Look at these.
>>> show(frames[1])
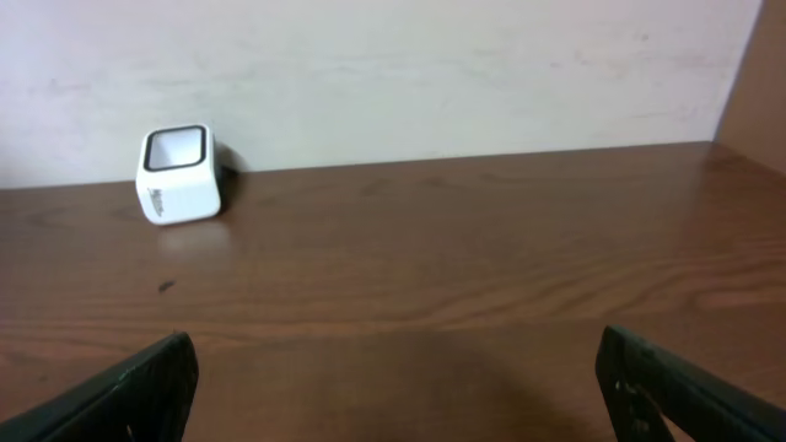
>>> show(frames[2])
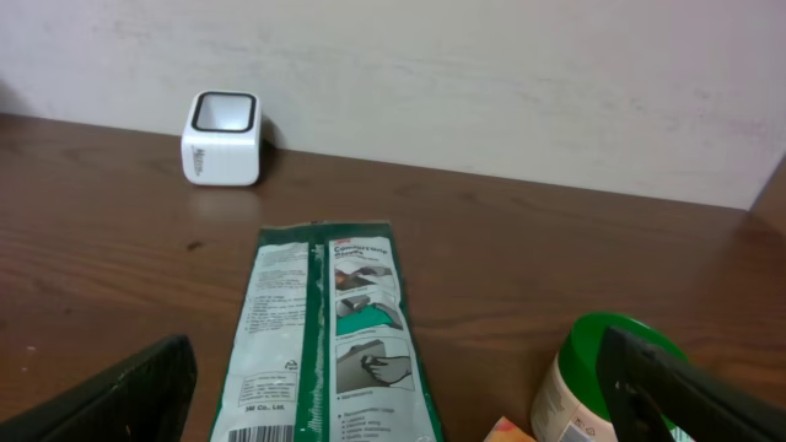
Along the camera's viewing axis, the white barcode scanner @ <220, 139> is 18.6 inches out.
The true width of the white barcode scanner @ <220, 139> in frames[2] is 3.5 inches.
